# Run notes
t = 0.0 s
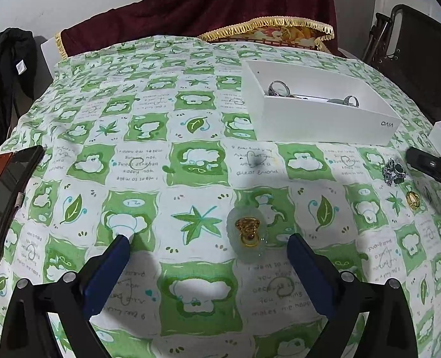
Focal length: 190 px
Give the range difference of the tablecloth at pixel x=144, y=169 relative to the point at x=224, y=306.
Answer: The depth of the tablecloth at pixel x=144, y=169 exceeds that of the point at x=224, y=306 by 54 mm.
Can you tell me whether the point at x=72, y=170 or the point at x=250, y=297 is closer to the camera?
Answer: Between the point at x=250, y=297 and the point at x=72, y=170, the nearer to the camera turns out to be the point at x=250, y=297.
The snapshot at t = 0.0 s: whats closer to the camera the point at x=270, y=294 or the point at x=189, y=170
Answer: Between the point at x=189, y=170 and the point at x=270, y=294, the nearer to the camera turns out to be the point at x=270, y=294.
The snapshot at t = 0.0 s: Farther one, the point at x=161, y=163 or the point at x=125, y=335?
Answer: Between the point at x=161, y=163 and the point at x=125, y=335, the more distant from the lens is the point at x=161, y=163.
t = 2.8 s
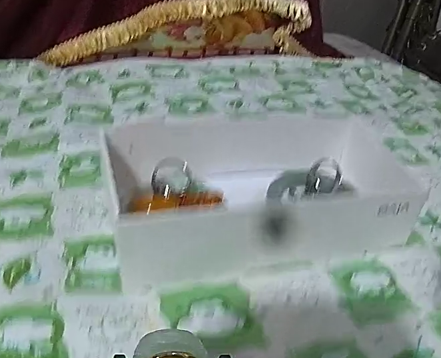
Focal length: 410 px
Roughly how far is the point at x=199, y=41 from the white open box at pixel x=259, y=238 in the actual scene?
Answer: The straight-line distance between the point at x=199, y=41 and the white open box at pixel x=259, y=238 is 406 mm.
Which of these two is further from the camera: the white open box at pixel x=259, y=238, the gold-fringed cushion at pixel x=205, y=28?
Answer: Of the white open box at pixel x=259, y=238 and the gold-fringed cushion at pixel x=205, y=28, the one sitting further away is the gold-fringed cushion.
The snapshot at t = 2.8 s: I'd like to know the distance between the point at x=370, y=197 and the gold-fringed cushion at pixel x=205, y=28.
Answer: The distance from the point at x=370, y=197 to the gold-fringed cushion at pixel x=205, y=28 is 397 mm.
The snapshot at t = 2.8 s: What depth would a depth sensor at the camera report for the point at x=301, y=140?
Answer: The image puts the point at x=301, y=140 at a depth of 298 mm.
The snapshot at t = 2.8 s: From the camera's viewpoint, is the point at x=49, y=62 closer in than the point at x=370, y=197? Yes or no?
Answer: no
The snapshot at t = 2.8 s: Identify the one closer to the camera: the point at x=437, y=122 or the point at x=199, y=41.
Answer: Between the point at x=437, y=122 and the point at x=199, y=41, the one more in the foreground is the point at x=437, y=122.
